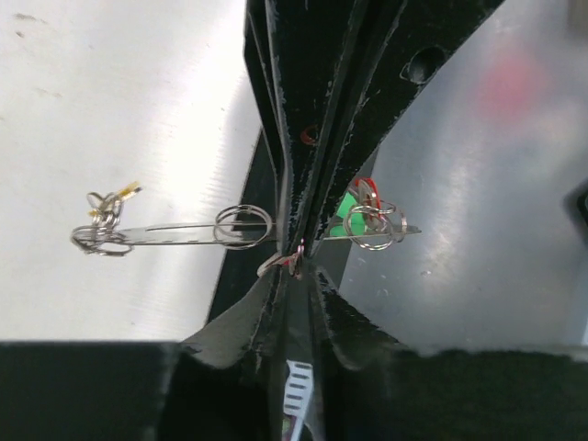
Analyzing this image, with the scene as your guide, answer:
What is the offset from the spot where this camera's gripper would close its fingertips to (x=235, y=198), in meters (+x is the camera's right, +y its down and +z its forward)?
(-0.060, -0.041, 0.252)

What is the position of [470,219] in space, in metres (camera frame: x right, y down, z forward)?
(0.204, -0.002, 0.455)

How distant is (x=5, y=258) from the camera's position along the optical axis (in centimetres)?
36.2

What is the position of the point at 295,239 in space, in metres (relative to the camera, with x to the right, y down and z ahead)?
(0.001, 0.006, 0.132)

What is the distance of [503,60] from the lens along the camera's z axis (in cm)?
46.0

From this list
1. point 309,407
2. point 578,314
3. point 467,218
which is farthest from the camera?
point 578,314

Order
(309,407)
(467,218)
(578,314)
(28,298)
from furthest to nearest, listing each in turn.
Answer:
(578,314), (467,218), (309,407), (28,298)

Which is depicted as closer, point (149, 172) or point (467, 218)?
point (149, 172)

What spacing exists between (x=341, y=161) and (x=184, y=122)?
316mm

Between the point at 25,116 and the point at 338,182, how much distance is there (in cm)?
36.6

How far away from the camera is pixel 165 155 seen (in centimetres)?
38.7

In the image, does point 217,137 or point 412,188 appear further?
point 412,188

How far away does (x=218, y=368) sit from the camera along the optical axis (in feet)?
0.137

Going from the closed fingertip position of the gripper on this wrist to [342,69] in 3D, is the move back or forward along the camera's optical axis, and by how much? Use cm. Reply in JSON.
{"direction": "back", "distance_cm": 6.0}

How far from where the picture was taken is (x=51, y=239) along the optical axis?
369 mm

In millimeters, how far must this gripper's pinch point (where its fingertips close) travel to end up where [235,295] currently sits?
268

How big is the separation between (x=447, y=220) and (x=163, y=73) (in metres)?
0.338

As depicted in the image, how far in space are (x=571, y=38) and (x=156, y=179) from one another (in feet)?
1.688

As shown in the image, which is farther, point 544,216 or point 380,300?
point 544,216

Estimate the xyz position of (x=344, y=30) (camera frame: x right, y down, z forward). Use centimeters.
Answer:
(1.0, -3.9, 8.1)

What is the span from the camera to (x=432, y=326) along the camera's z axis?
1.470ft

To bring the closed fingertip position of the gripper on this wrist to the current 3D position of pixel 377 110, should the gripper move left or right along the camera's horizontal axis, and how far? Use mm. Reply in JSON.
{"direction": "right", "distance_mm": 19}

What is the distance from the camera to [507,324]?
0.468 meters

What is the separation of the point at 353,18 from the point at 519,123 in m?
0.470

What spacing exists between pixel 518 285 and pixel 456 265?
0.295ft

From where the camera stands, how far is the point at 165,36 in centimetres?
38.4

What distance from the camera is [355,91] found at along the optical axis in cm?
9.3
